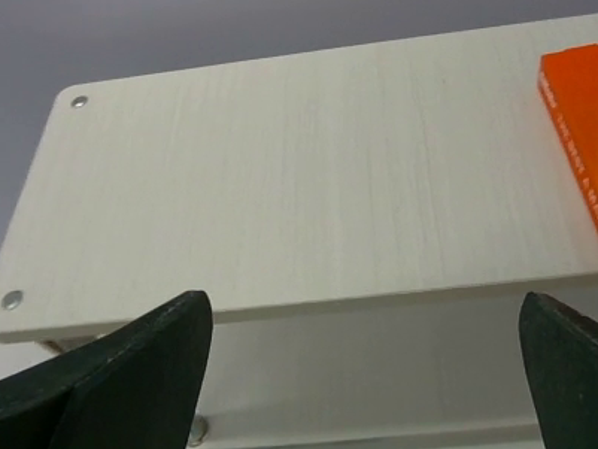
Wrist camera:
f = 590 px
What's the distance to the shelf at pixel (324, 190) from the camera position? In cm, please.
34.6

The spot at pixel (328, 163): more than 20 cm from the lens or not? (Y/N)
Y

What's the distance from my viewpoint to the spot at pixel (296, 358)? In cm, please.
59.6

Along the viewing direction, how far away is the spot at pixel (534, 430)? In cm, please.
55.1

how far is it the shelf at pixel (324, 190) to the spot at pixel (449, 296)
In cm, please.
9.7

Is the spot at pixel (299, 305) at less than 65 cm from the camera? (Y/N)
Y

